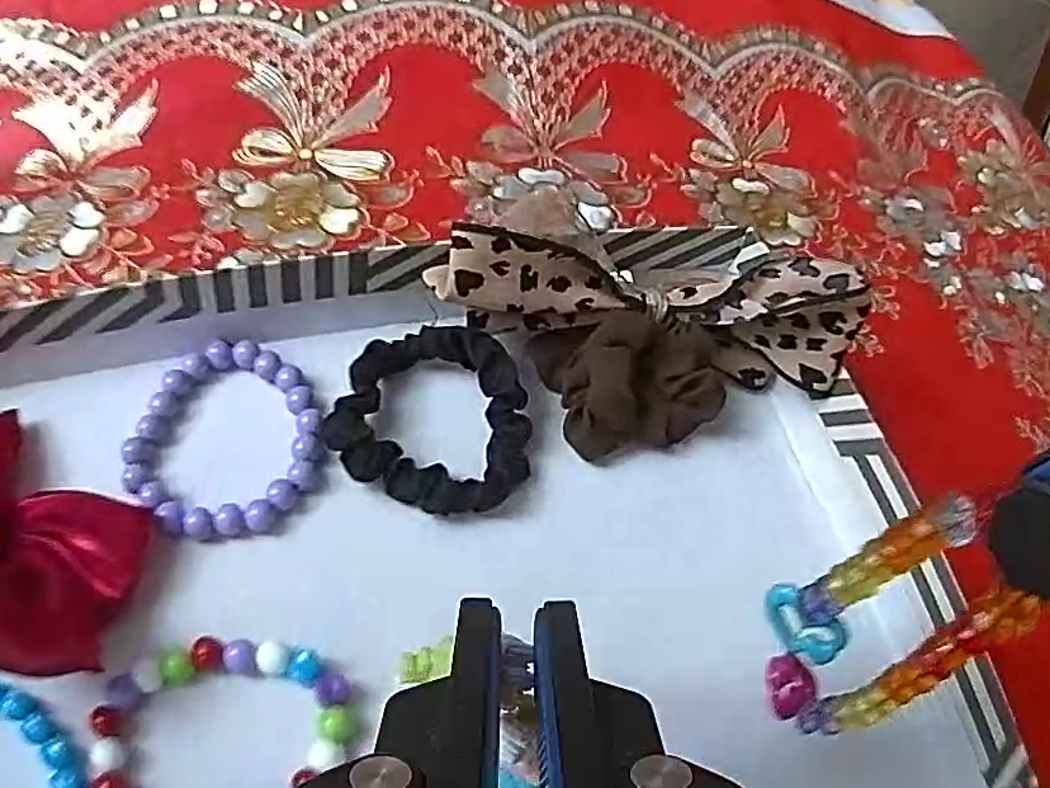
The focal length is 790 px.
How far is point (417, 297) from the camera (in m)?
0.260
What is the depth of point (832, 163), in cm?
38.3
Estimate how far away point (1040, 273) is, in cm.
38.2
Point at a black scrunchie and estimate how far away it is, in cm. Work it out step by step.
Location: (431, 489)
Edges: (350, 370), (530, 462)
Size in pixels = √((530 − 350)² + (462 − 370)²) = 202 px
True size ≈ 6.3 cm
Distance = focal length × true size / size in pixels = 790 × 6.3 / 202 = 24.6 cm
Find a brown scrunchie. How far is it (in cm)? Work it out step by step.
Location: (635, 381)
Edges: (562, 402), (716, 358)
Size in pixels = √((716 − 562)² + (402 − 358)²) = 160 px
True size ≈ 5.3 cm
Distance = focal length × true size / size in pixels = 790 × 5.3 / 160 = 26.2 cm
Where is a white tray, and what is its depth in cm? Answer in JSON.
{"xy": [663, 547], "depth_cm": 24.2}
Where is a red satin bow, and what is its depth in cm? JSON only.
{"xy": [45, 570], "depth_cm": 18.1}
